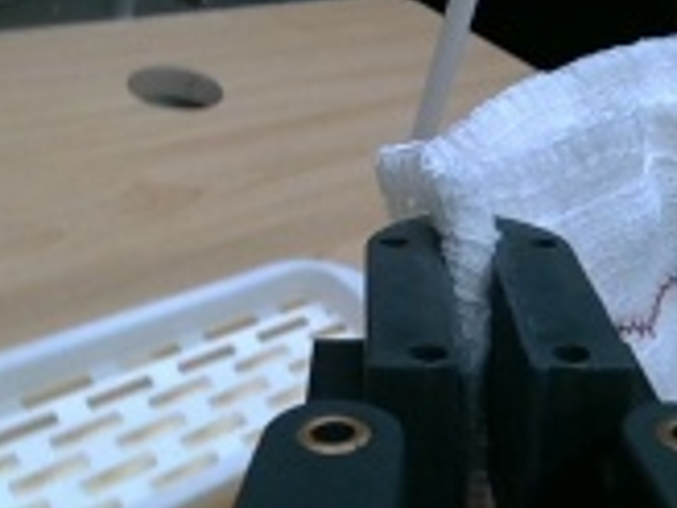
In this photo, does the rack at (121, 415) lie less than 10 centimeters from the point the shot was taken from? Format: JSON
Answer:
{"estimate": false}
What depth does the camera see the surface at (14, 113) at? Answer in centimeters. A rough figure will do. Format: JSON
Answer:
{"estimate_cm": 42}
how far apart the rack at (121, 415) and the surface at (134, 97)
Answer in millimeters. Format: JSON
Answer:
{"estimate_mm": 231}
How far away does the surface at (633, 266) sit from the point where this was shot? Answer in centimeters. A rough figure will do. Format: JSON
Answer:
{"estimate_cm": 13}
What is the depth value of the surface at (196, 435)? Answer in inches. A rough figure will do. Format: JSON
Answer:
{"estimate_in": 10}
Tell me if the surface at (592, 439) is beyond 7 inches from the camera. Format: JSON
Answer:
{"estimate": false}
